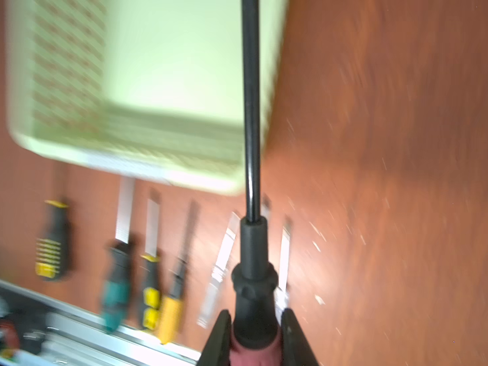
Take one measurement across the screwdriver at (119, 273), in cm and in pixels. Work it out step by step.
Physical size: about 17.5 cm
Edge pixels: (110, 332), (134, 180)
Size in the image = sqrt((134 - 110)^2 + (332 - 180)^2) = 154 px
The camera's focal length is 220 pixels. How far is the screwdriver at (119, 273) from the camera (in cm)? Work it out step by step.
Distance from the camera = focal length * physical size / size in the image = 220 * 17.5 / 154 = 25.0 cm
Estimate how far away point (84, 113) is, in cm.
24.6
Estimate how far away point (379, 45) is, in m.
0.209
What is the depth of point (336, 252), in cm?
23.6
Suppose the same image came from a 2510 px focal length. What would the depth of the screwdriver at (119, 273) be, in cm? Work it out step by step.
Distance from the camera = focal length * physical size / size in the image = 2510 * 17.5 / 154 = 285.2 cm
